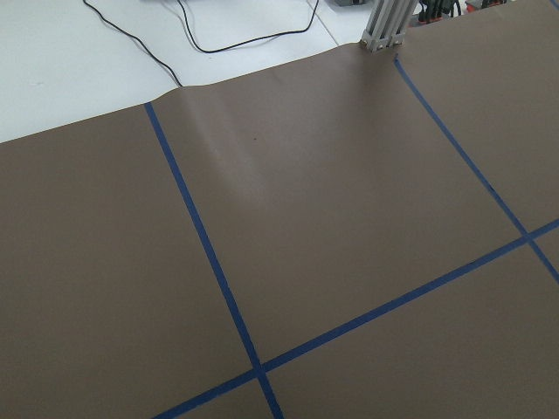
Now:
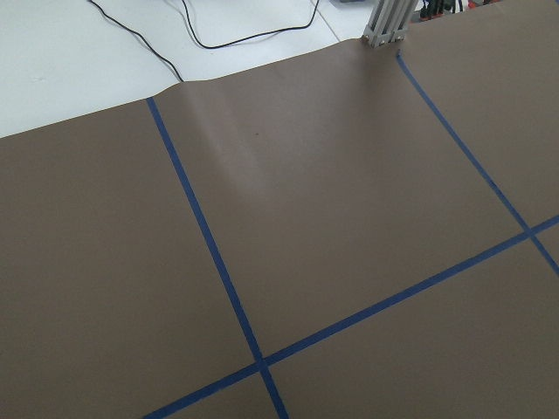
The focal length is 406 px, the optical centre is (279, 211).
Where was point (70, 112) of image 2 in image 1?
[68, 117]
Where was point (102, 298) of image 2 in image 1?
[100, 304]
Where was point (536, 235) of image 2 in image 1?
[535, 240]
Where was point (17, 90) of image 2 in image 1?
[15, 95]
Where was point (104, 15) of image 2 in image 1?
[103, 19]
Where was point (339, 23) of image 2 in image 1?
[337, 27]
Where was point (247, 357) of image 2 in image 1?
[245, 363]
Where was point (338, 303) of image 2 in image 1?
[336, 309]
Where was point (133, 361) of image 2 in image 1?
[130, 368]
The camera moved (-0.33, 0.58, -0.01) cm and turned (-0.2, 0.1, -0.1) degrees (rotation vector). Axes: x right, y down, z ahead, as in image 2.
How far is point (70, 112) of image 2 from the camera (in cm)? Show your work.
Match in image 1: (68, 117)
Lens distortion: small
Corrected for the turn = (68, 117) rotated by (0.2, -0.1, 0.1) degrees = (67, 115)
Parallax in x = 67 - 70 = -3 px, too small to triangulate
Depth by eye: about 68.1 cm
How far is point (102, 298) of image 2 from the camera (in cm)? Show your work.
Match in image 1: (100, 304)
Lens distortion: small
Corrected for the turn = (100, 304) rotated by (0.2, -0.1, 0.1) degrees = (99, 302)
Parallax in y = 302 - 298 = 4 px, too small to triangulate
Depth by eye: about 46.0 cm
